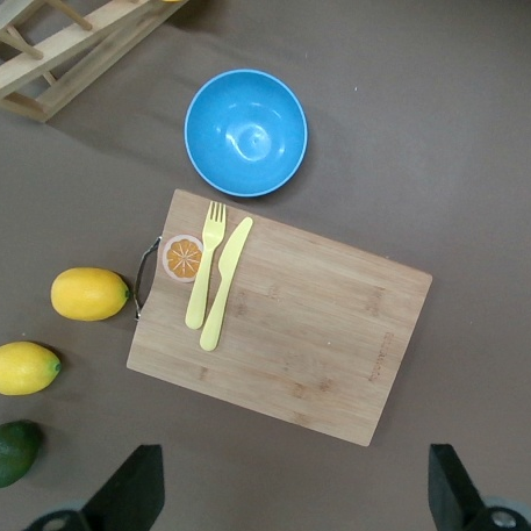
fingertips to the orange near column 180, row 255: 428 millimeters
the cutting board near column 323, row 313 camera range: 555 millimeters
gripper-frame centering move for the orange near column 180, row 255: left 166 millimeters, then up 63 millimeters
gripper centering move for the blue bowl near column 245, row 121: left 83 millimeters, then up 219 millimeters
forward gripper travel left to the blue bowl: 378 millimeters
